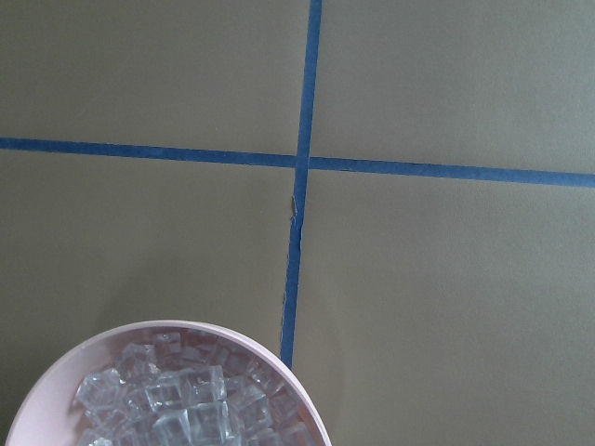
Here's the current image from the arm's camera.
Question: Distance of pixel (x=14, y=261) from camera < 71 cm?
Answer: yep

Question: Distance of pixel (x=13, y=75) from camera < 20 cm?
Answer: nope

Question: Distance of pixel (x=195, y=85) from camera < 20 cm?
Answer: nope

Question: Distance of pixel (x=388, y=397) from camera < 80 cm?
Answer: yep

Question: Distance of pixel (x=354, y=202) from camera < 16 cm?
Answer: nope

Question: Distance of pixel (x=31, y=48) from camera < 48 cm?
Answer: yep

